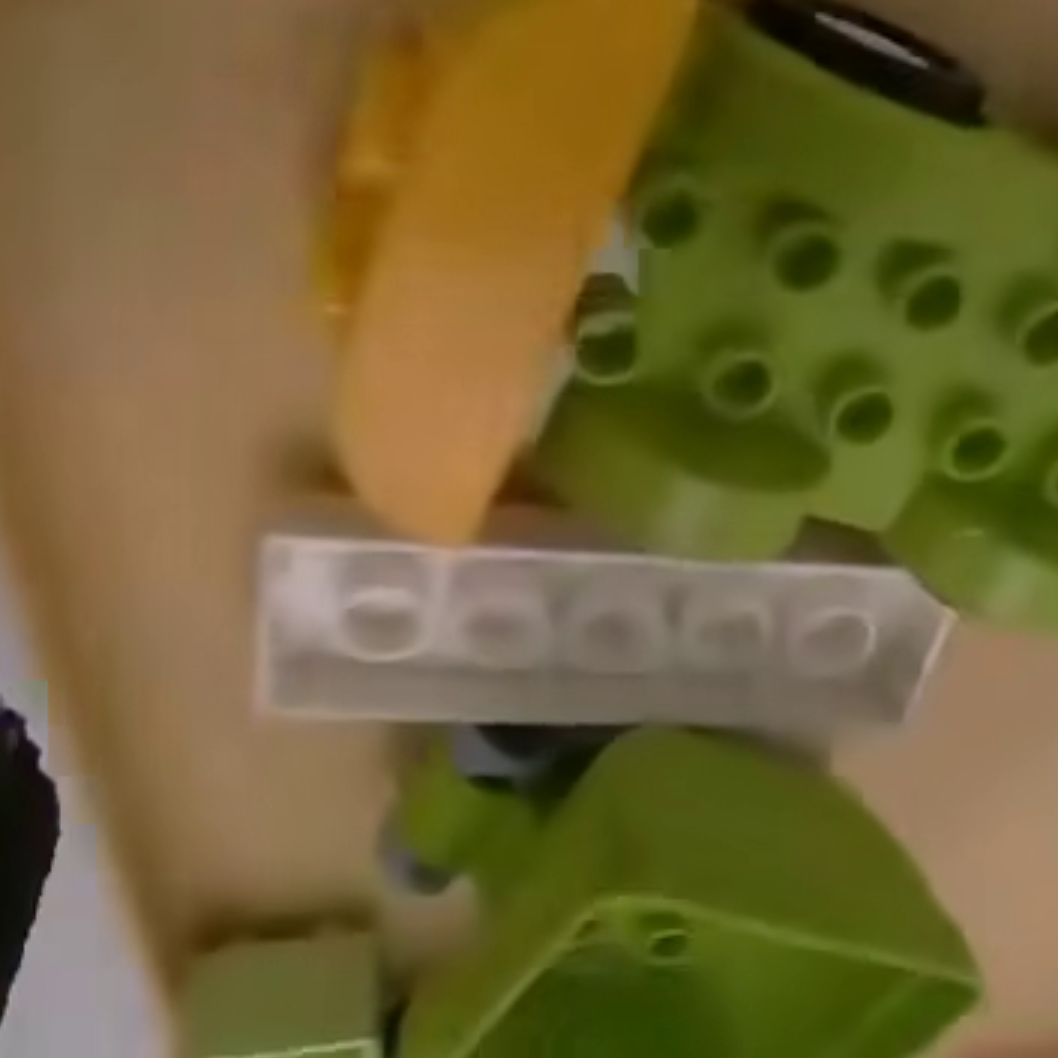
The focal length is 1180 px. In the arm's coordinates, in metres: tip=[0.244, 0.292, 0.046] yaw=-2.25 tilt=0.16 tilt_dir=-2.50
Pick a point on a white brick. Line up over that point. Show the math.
White brick: at (591, 630)
Where the gripper would land: (539, 446)
Gap right in the image ~ 0.007 m
Gap up in the image ~ -0.036 m
Image right, in the arm's axes = (cos(yaw), sin(yaw)) = (cos(-2.25), sin(-2.25)) = (-0.628, -0.778)
Image up, in the arm's axes = (-sin(yaw), cos(yaw)) = (0.778, -0.628)
Move = gap right * image right + gap up * image up = 0.007 * (-0.628, -0.778) + (-0.036) * (0.778, -0.628) = (-0.032, 0.017) m
New position = tip + move = (0.244, 0.292) + (-0.032, 0.017) = (0.212, 0.309) m
Length of the move = sqrt((-0.032)**2 + 0.017**2) = 0.036 m
Lined up before moving (within 0.02 m)? 0.036 >= 0.02, so no
